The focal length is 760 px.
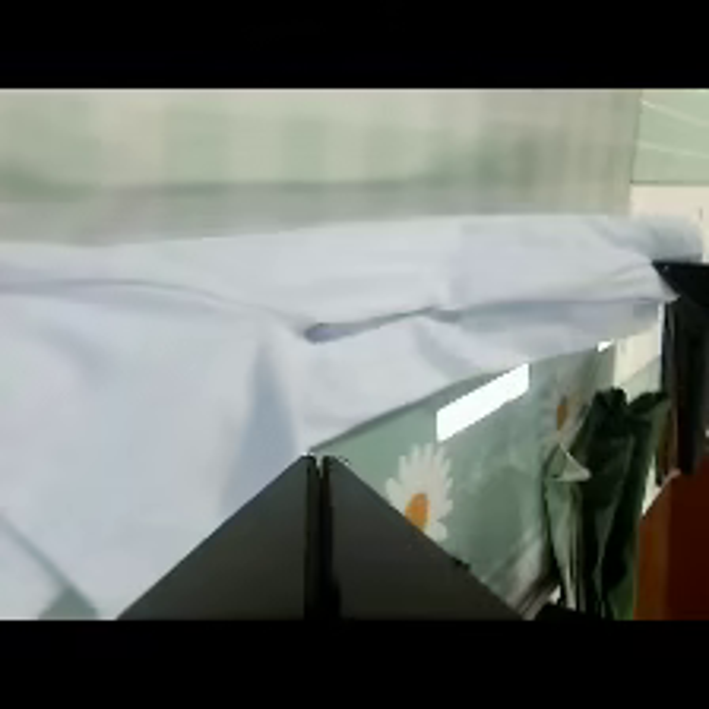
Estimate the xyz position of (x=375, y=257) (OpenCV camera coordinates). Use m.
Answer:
(0.028, -0.069, 0.479)

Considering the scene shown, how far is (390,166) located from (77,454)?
0.27m

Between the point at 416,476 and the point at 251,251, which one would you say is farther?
the point at 416,476

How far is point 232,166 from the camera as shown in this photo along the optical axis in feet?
1.21

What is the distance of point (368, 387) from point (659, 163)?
0.66 m

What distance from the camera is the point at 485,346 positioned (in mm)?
625

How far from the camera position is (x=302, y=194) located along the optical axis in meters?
0.41

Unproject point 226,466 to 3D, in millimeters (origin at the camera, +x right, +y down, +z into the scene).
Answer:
(-54, 52, 395)

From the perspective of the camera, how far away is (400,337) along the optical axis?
516mm

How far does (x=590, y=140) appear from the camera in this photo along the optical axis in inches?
29.74

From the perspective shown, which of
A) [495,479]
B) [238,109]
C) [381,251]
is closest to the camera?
[238,109]

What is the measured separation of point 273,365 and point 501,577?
1.315 feet

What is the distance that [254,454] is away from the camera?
41.1cm

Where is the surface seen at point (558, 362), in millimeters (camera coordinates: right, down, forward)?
(228, -4, 760)

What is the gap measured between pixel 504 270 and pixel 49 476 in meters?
0.43

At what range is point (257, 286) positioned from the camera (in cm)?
39.7

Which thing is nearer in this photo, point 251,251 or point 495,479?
point 251,251

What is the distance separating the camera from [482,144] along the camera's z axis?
0.57m

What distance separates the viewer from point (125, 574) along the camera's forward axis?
0.35m

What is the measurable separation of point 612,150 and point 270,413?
0.57m

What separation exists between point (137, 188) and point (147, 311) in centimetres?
5.4

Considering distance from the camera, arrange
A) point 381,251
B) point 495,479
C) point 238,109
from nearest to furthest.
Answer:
point 238,109
point 381,251
point 495,479

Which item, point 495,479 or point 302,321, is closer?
point 302,321
